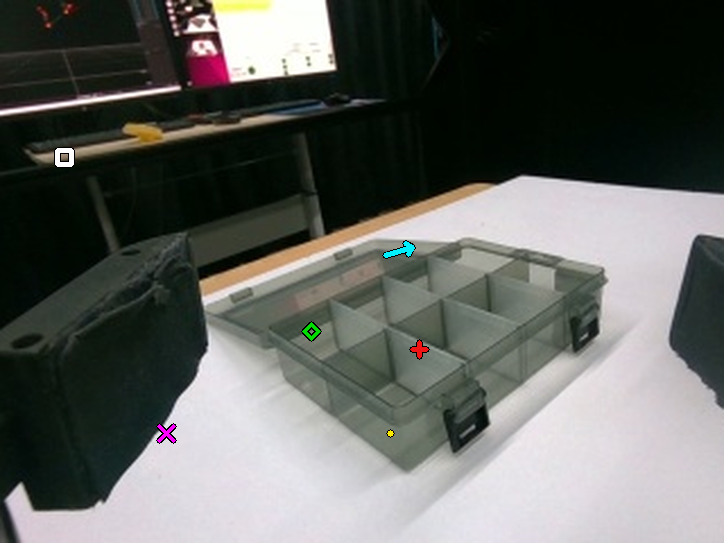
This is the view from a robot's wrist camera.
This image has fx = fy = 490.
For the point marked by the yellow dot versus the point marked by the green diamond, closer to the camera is the point marked by the yellow dot.
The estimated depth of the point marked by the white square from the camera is 1.23 meters.
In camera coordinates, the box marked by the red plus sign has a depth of 0.27 meters.
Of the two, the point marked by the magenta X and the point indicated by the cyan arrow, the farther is the point indicated by the cyan arrow.
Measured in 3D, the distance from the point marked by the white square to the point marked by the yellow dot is 1.28 meters.
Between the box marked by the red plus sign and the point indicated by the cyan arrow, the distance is 0.27 meters.
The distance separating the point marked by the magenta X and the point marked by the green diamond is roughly 0.11 meters.
